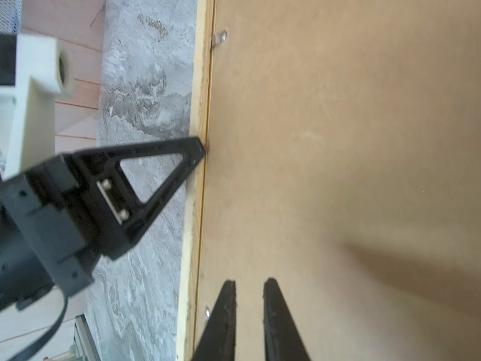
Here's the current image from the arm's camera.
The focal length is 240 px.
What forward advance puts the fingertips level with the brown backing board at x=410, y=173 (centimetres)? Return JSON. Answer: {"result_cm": 1.9}
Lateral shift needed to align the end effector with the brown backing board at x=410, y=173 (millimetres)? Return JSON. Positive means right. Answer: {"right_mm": 64}
